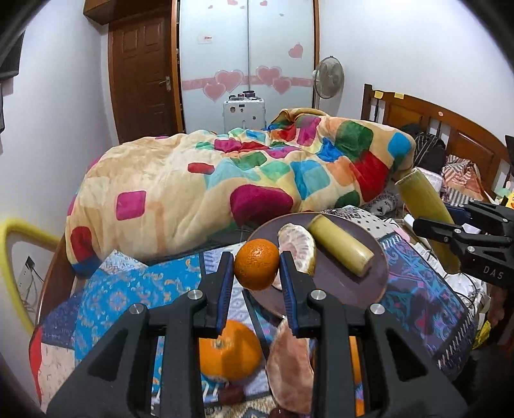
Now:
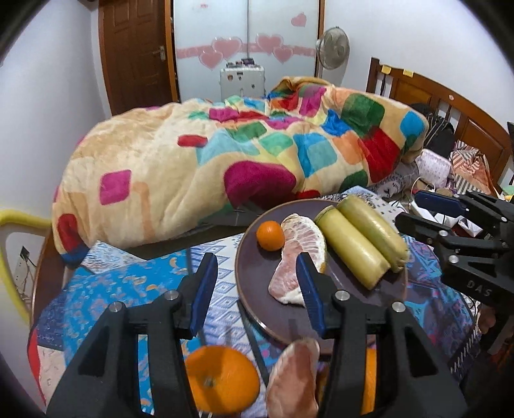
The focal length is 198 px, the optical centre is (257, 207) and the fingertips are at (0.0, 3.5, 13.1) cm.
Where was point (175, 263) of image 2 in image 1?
[189, 263]
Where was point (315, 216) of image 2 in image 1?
[307, 223]
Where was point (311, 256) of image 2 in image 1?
[303, 251]
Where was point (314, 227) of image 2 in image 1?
[305, 231]
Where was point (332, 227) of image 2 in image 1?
[322, 230]
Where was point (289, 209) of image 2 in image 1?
[286, 220]
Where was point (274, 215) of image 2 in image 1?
[273, 225]
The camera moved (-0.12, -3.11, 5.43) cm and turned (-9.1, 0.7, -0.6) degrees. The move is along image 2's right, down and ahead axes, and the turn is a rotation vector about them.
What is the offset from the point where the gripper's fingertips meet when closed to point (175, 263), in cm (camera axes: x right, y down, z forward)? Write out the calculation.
In image 1: (189, 263)
Lens distortion: small
With the camera's turn undone = (189, 263) rotated by (9.1, -0.7, 0.6) degrees = (188, 230)
Parallax in y = 230 − 263 = -33 px
Pixels from centre = 230 − 207 = 23 px
Depth = (focal length × move down − pixels from centre × move ahead) ÷ parallax = (198 × (-3.11) − 23 × 5.43) ÷ (-33) = (-615.78 − 124.89) ÷ (-33) = -740.67 ÷ (-33) = 22.4 cm
Right of the camera ≈ -10.3 cm
Down from the camera ≈ 6.9 cm
Offset = (right, down, depth) − fingertips = (-10.3, 6.9, 22.4) − (0.0, 3.5, 13.1) = (-10.3, 3.4, 9.3) cm
Between the fingers? no
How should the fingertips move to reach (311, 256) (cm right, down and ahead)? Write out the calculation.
In image 1: (303, 251)
Lens distortion: small
With the camera's turn undone = (303, 251) rotated by (9.1, -0.7, 0.6) degrees = (299, 219)
Parallax in y = 219 − 256 = -37 px
Pixels from centre = 219 − 207 = 12 px
Depth = (focal length × move down − pixels from centre × move ahead) ÷ parallax = (198 × (-3.11) − 12 × 5.43) ÷ (-37) = (-615.78 − 65.16) ÷ (-37) = -680.94 ÷ (-37) = 18.4 cm
Right of the camera ≈ 5.2 cm
Down from the camera ≈ 4.7 cm
Offset = (right, down, depth) − fingertips = (5.2, 4.7, 18.4) − (0.0, 3.5, 13.1) = (5.2, 1.2, 5.3) cm
Between the fingers? no
